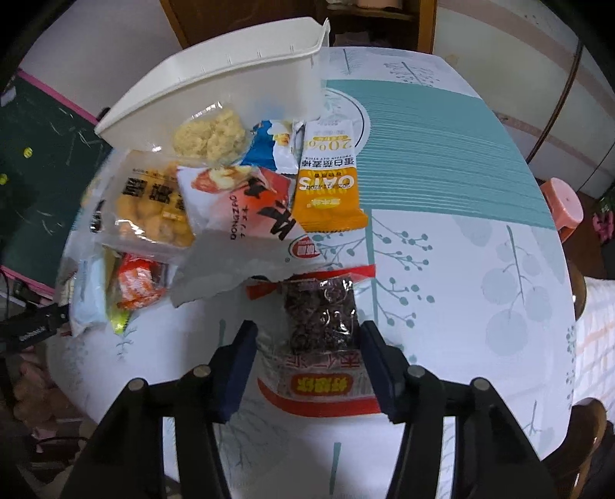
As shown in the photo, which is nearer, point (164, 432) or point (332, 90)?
point (164, 432)

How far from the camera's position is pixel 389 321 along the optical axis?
13.4 cm

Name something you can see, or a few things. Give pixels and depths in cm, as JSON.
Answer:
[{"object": "dark snack pouch", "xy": [321, 318], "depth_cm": 12.0}, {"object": "white bin", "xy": [230, 84], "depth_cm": 15.5}]

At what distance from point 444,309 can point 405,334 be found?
32 mm

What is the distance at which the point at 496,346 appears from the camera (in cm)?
11.4

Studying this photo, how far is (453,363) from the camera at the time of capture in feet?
0.384

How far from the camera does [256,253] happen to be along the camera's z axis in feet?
0.364

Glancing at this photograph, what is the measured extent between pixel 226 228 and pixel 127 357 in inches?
6.34

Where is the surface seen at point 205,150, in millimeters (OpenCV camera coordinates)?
(-90, -100, 175)

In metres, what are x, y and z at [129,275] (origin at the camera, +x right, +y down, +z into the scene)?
(-0.133, 0.009, 0.139)

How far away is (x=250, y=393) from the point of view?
0.129 m

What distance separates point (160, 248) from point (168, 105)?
160mm

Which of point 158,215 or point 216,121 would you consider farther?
point 216,121

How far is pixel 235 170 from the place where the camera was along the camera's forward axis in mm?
116

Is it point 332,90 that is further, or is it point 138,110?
point 332,90

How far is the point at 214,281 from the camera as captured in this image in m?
0.102

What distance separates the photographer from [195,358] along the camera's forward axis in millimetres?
142

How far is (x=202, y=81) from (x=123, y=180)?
0.370 feet
